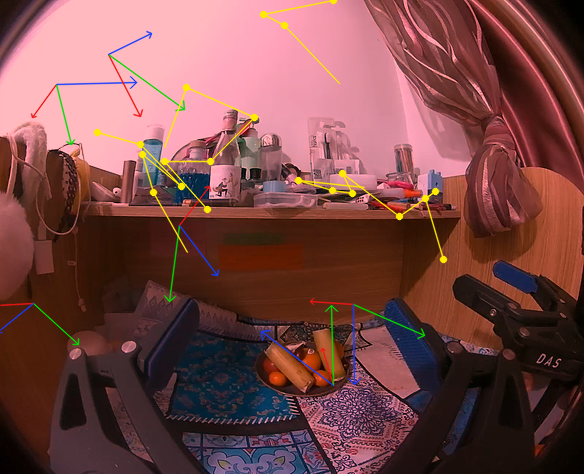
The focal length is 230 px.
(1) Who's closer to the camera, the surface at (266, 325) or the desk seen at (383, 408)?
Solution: The desk seen at (383, 408) is the nearer one.
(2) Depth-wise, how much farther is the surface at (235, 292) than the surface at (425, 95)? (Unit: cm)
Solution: About 17.7cm further away.
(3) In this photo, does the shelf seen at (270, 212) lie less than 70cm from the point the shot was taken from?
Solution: yep
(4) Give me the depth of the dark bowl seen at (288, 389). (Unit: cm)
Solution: Somewhere near 34.6cm.
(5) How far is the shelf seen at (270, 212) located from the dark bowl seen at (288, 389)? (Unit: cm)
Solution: I get 32.3cm.
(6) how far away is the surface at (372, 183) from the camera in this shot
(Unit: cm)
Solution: The depth is 38.1cm.
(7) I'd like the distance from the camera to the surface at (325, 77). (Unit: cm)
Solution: 54.6cm, roughly.
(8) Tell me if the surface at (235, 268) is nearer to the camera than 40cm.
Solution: nope
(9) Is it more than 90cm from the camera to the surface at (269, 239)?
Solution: nope
